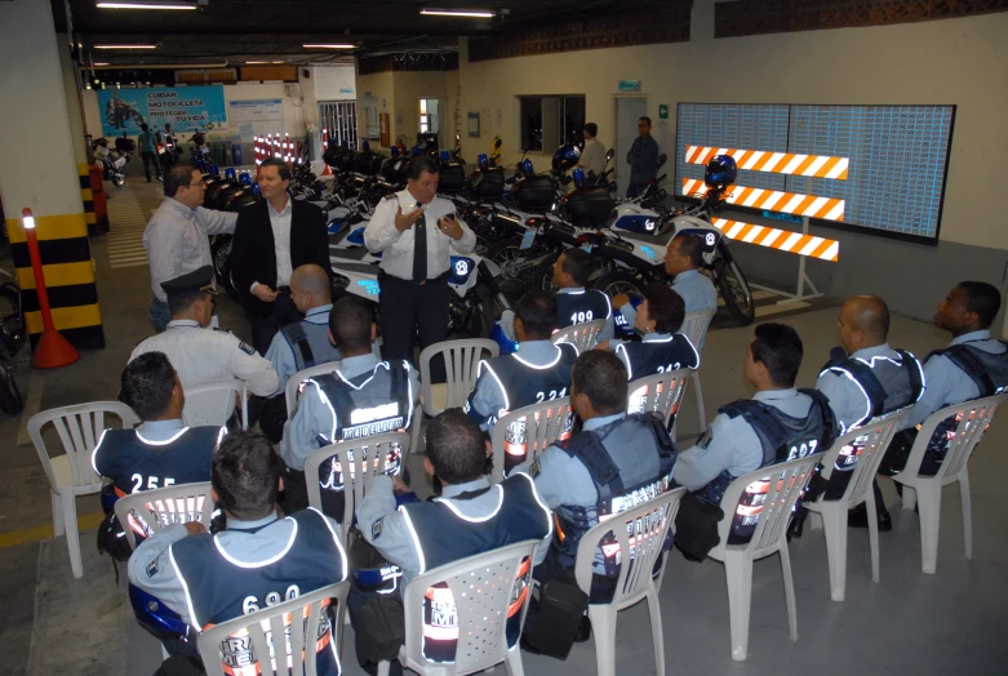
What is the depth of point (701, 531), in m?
2.51
